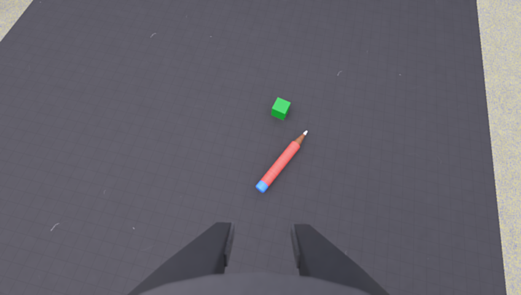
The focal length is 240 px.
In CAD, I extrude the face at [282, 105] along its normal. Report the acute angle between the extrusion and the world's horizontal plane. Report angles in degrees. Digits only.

90

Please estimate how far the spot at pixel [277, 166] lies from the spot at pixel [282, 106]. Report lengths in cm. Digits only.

9.9

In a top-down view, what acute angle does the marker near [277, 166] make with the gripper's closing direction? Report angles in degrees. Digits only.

52

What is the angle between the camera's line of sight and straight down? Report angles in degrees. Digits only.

20

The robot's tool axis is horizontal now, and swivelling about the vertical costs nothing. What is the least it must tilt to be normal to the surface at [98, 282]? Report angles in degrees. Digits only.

90

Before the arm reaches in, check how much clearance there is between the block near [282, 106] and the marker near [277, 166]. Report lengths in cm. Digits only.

3.9

